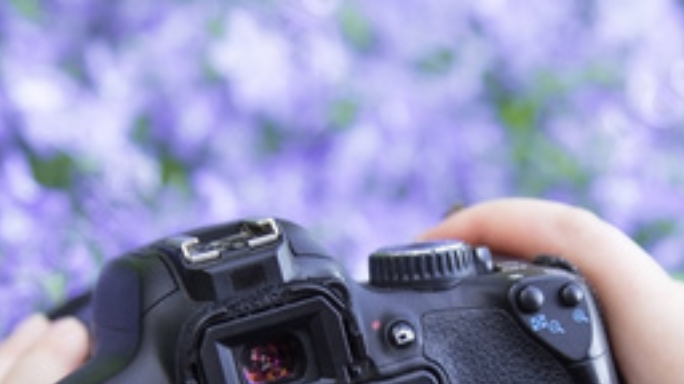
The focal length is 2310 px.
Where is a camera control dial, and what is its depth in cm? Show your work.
Pixel: (423, 265)
Edge pixels: (370, 270), (474, 260)
Size in pixels = √((474 - 370)² + (270 - 260)²) = 104 px
True size ≈ 2.3 cm
Distance from the camera = focal length · true size / size in pixels = 2310 · 2.3 / 104 = 51.1 cm
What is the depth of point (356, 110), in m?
0.72
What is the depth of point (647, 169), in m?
0.73
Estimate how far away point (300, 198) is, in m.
0.69
